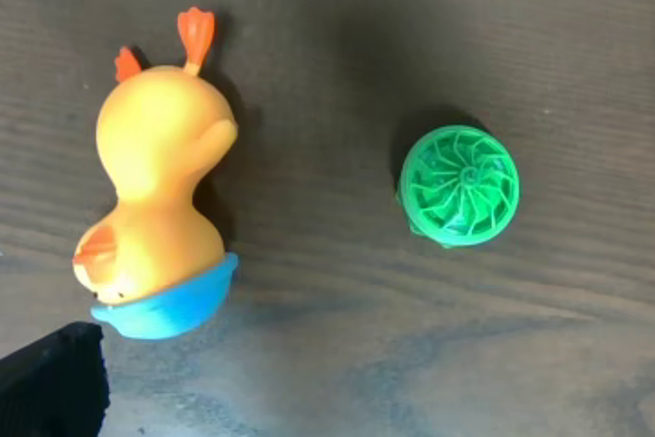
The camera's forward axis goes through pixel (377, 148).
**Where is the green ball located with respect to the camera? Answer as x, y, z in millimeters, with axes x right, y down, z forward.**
(34, 11, 247)

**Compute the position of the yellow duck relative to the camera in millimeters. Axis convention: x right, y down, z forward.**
(-78, 41, 204)

